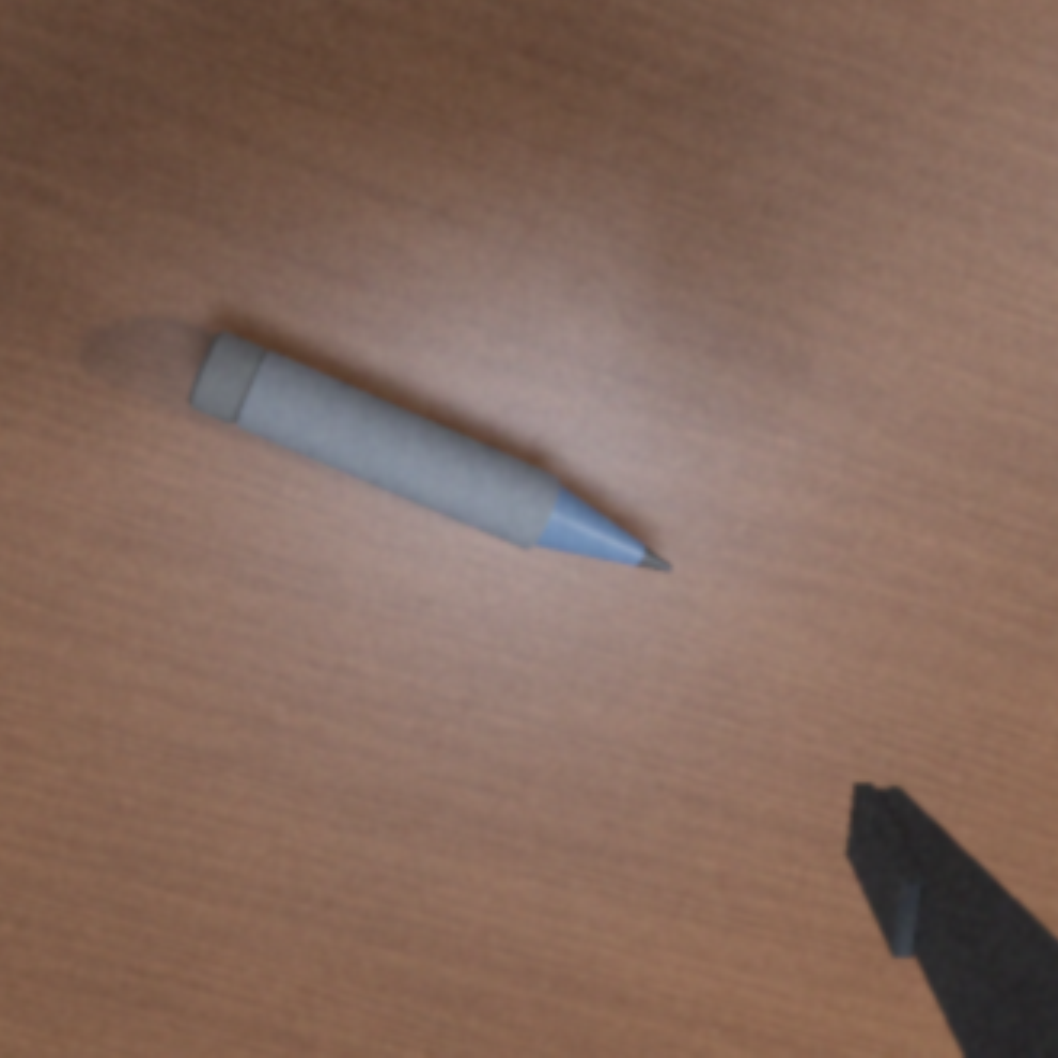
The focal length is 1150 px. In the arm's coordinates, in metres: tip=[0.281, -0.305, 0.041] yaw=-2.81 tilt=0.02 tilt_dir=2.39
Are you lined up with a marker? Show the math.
Marker: at (405, 453)
Spot straight below the gripper: (427, 524)
Offset right in the picture ≈ -0.003 m
Offset up in the picture ≈ 0.020 m
Picture right, in the arm's axes = (cos(yaw), sin(yaw)) = (cos(-2.81), sin(-2.81)) = (-0.946, -0.326)
Picture up, in the arm's axes = (-sin(yaw), cos(yaw)) = (0.326, -0.946)
Move = offset right * picture right + offset up * picture up = -0.003 * (-0.946, -0.326) + 0.020 * (0.326, -0.946) = (0.009, -0.018) m
New position = tip + move = (0.281, -0.305) + (0.009, -0.018) = (0.290, -0.323) m
Length of the move = sqrt(0.009^2 + (-0.018)^2) = 0.02012 m
Lined up (within 0.02 m)? 0.02012 >= 0.02, so no
